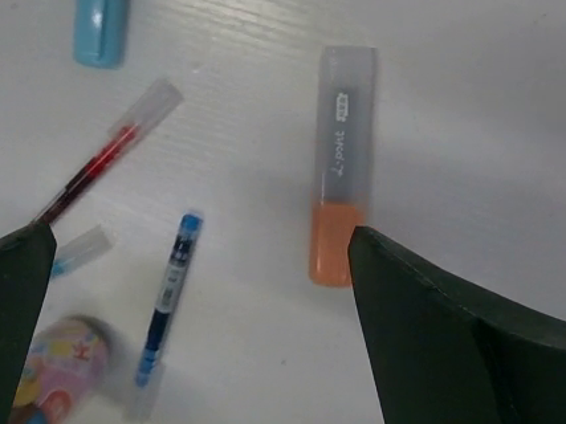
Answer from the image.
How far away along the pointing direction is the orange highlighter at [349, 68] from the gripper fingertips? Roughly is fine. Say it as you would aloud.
four inches
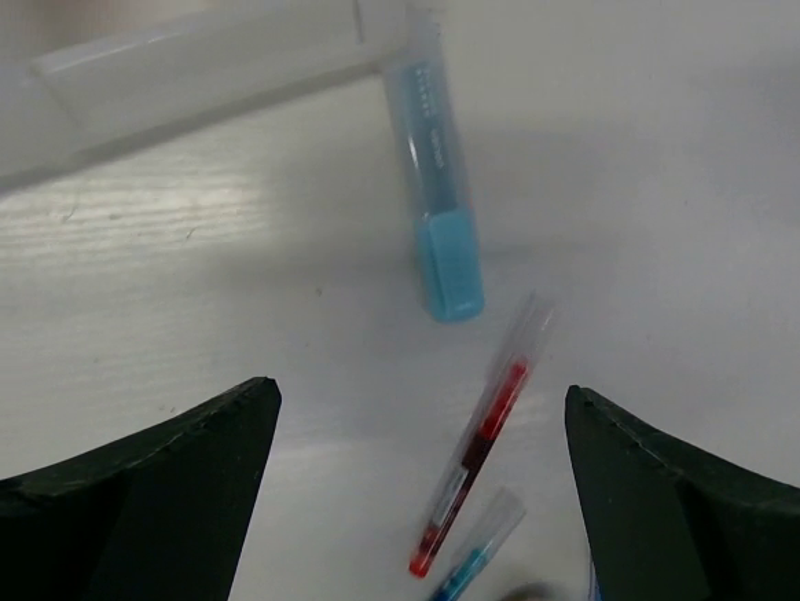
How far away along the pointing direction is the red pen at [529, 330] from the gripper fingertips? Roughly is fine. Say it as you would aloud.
three inches
